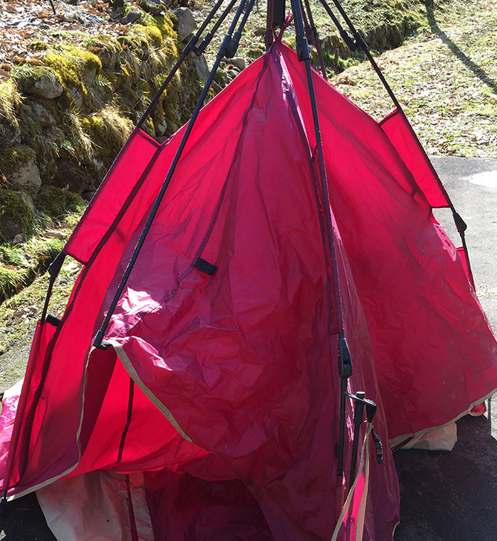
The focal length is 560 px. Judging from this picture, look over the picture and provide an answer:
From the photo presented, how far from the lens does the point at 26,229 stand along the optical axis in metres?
5.01

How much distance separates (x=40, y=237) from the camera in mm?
5050

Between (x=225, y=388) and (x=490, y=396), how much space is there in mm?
1637

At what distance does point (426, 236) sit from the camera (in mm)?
2979

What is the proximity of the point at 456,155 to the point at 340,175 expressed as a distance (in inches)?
215

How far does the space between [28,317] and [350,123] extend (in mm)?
2968

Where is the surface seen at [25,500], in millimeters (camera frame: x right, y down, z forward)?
(-1174, 1213, 2938)

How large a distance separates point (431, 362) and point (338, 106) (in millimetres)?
1441

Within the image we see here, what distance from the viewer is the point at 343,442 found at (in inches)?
86.6

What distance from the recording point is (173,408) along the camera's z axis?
7.55 ft

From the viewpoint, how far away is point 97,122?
599 cm

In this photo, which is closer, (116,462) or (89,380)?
(89,380)

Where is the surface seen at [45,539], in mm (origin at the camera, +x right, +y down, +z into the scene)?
(-1005, 1330, 2750)

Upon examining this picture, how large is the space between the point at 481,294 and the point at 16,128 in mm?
4459

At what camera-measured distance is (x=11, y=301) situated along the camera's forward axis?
178 inches

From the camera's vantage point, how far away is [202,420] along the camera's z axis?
2354 mm

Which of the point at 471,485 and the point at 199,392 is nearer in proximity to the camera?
the point at 199,392

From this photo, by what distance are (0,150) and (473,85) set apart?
837 cm

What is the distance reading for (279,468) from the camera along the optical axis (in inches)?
96.8

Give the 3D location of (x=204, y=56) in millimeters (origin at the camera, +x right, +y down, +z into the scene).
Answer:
(-658, -3202, 8334)
